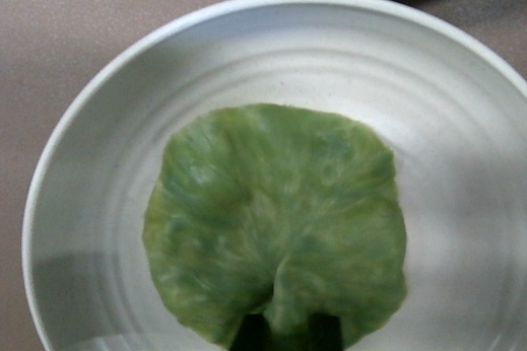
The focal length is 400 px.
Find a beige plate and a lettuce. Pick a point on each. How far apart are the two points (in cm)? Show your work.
Beige plate: at (486, 199), depth: about 13.8 cm
Lettuce: at (278, 213), depth: about 13.7 cm
Gap in the image plane: about 7.3 cm
Depth gap = 13.8 - 13.7 = 0.1 cm
Distance = sqrt(gap in the image plane^2 + depth gap^2) = sqrt(7.3^2 + 0.1^2) = 7.3 cm
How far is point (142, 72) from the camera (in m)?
0.119
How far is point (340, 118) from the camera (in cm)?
13.0
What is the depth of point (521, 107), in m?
0.120
